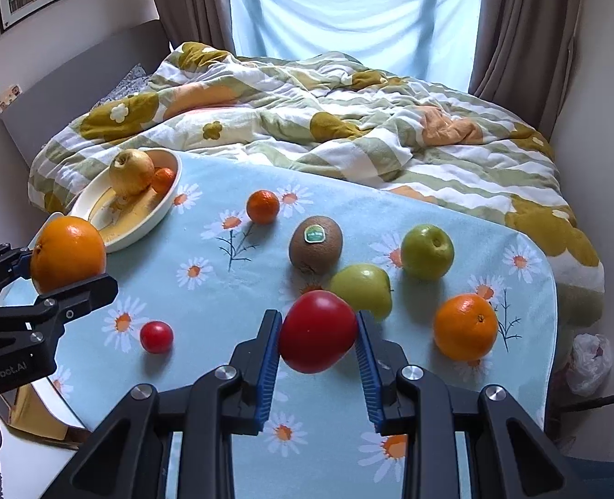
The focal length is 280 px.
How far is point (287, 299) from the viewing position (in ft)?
0.859

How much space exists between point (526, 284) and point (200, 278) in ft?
1.169

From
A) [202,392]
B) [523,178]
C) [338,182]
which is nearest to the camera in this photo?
[202,392]

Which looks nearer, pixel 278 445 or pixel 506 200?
pixel 278 445

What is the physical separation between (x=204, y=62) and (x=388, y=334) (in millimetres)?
1151

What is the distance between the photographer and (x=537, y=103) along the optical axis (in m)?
0.836

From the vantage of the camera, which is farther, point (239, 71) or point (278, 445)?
point (239, 71)

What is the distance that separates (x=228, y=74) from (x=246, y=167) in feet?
2.226

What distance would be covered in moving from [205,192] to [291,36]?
140.0cm

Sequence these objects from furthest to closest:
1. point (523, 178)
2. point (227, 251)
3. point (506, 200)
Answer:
point (523, 178), point (506, 200), point (227, 251)

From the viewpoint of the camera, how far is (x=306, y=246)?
10.02 inches

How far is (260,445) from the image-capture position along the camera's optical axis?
0.601ft

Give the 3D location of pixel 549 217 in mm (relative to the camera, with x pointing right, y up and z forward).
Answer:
(472, 63, 399)

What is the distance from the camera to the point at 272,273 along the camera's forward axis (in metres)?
0.279

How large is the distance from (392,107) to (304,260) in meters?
0.794

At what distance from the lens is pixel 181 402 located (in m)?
0.067

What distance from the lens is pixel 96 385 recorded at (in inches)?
8.18

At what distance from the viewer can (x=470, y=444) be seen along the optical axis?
0.055 metres

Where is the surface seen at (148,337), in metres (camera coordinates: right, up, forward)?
(-0.143, -0.078, 0.218)

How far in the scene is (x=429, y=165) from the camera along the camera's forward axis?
67.0 centimetres

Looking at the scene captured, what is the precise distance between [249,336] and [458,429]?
206mm

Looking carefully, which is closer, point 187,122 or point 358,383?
point 358,383

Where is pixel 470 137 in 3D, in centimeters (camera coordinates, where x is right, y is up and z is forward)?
(48.6, 33.8, 69.9)
